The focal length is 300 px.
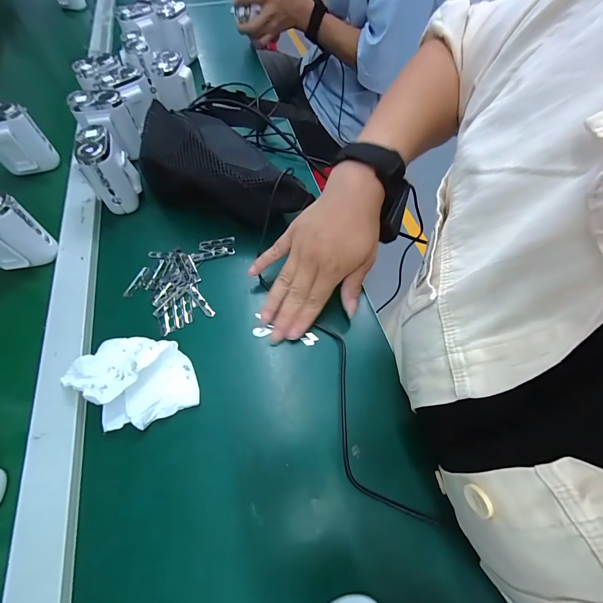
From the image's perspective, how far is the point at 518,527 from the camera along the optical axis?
0.139 meters

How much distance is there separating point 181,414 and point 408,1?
0.735 metres

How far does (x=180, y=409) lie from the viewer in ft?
0.908

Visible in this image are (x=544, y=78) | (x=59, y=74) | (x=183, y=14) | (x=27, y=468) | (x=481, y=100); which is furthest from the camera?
(x=59, y=74)

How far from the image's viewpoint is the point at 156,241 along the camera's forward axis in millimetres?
419

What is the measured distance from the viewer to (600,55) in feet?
0.488

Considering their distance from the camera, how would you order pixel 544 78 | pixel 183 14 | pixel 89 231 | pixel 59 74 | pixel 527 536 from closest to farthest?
pixel 527 536, pixel 544 78, pixel 89 231, pixel 183 14, pixel 59 74

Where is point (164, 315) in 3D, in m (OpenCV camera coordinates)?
(-0.149, 0.015, 0.329)

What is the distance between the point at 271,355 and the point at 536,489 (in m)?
0.220

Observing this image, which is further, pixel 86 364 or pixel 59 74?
pixel 59 74

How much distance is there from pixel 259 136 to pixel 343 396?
0.407 metres

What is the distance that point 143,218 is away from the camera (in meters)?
0.420

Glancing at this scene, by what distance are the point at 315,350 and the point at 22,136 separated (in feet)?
1.587

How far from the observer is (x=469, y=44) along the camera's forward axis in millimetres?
280

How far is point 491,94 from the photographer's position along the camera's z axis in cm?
21.6

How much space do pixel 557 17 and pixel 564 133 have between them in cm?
9.9

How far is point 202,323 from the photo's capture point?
324mm

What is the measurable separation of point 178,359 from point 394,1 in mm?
680

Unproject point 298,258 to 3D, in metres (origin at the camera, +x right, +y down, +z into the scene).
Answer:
(-0.003, -0.043, 0.305)

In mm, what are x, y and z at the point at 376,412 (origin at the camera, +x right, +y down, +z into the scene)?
(76, 114, 311)

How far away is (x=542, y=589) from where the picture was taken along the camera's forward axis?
0.132 m

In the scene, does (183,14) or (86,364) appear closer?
(86,364)

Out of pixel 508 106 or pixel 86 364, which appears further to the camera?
pixel 86 364
